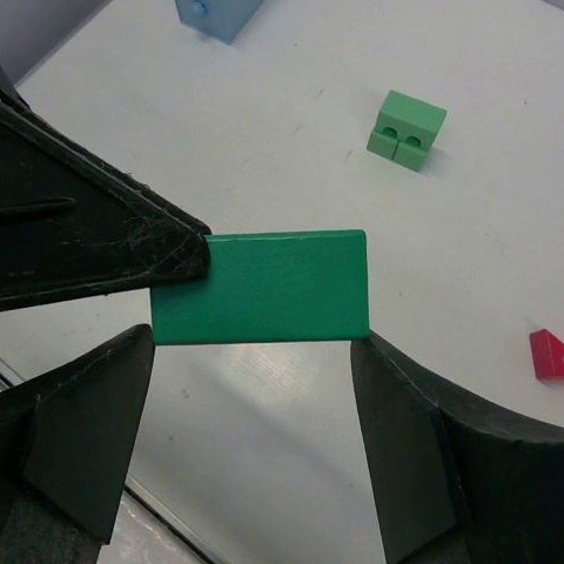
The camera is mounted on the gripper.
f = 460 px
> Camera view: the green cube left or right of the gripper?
right
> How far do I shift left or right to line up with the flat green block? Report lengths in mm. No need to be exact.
right by 3 mm
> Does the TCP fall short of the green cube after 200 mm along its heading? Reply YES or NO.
YES
